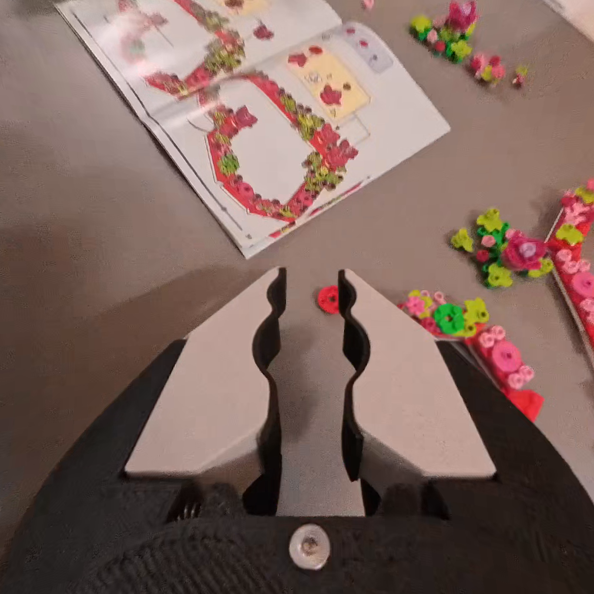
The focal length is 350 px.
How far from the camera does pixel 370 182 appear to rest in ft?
0.744

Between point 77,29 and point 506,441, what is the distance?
354mm

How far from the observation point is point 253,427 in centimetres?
7.2

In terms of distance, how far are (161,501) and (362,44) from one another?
0.966 ft

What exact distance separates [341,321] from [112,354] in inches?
4.83

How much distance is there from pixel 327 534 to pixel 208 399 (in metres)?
0.039

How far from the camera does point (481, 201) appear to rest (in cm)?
22.4

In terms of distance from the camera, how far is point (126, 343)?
0.190 meters

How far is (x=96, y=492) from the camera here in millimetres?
62

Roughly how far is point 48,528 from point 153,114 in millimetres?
246

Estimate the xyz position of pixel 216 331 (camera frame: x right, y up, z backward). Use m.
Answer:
(-0.022, -0.010, -0.100)

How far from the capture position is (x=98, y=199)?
8.63 inches

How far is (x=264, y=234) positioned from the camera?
20.7 cm

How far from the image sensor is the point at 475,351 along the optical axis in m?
0.184

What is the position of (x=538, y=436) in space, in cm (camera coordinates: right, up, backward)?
(4.8, -2.8, -6.7)

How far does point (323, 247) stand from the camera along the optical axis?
0.211 meters

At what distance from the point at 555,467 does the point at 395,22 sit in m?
0.331

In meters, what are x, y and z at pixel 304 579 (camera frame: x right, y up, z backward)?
(0.001, -0.038, -0.046)
